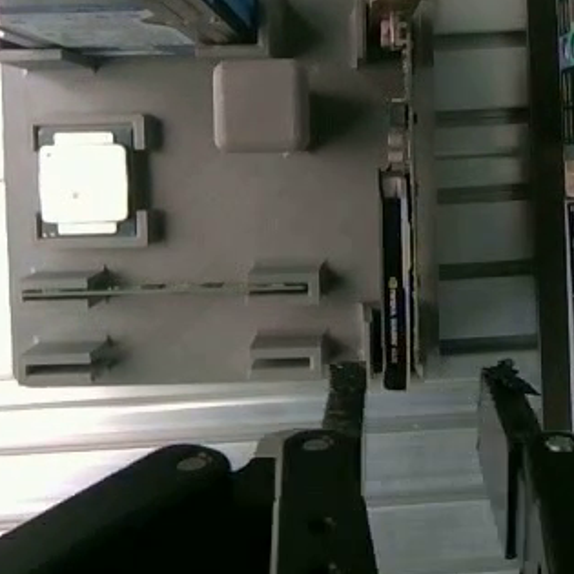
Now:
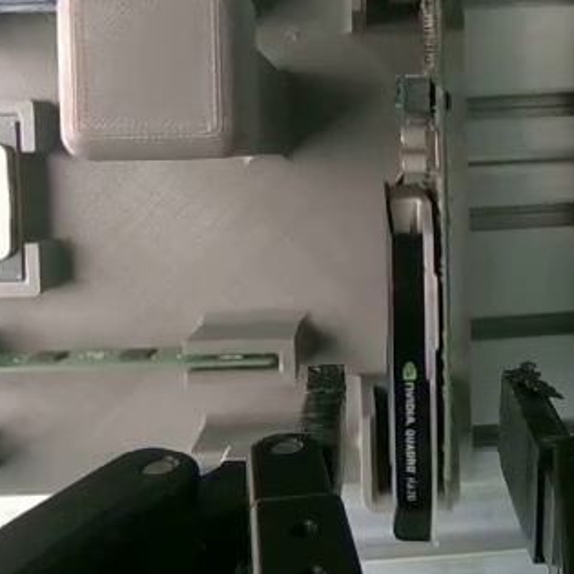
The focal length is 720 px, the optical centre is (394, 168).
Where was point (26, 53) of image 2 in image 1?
[136, 83]
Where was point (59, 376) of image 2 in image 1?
[160, 298]
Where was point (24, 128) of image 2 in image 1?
[136, 133]
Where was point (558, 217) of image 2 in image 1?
[499, 195]
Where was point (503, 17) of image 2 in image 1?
[462, 55]
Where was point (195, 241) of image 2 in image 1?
[249, 210]
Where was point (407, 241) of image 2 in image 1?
[391, 203]
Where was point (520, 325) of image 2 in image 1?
[473, 269]
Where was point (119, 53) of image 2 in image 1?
[245, 100]
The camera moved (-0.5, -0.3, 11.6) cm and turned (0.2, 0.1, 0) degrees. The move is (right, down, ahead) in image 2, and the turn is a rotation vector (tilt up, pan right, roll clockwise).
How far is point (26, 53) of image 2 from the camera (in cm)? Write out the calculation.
Same point in image 1: (136, 83)
Lens distortion: small
With the camera's turn undone = (136, 83) rotated by (-0.2, -0.1, 0) degrees = (135, 85)
Parallax in x = 135 - 26 = 109 px
Pixels from centre = 135 - 394 = -259 px
Depth = (focal length × move right - pixels from centre × move ahead) / parallax = (720 × (-0.5) - (-259) × 11.6) / 109 = (-360 - (-3004.4)) / 109 = 2644.4 / 109 = 24.3 cm
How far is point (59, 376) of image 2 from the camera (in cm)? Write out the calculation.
Same point in image 1: (160, 298)
Lens distortion: small
With the camera's turn undone = (160, 298) rotated by (-0.2, -0.1, 0) degrees = (158, 301)
Parallax in x = 158 - 59 = 99 px
Pixels from centre = 158 - 394 = -236 px
Depth = (focal length × move right - pixels from centre × move ahead) / parallax = (720 × (-0.5) - (-236) × 11.6) / 99 = (-360 - (-2737.6)) / 99 = 2377.6 / 99 = 24.0 cm
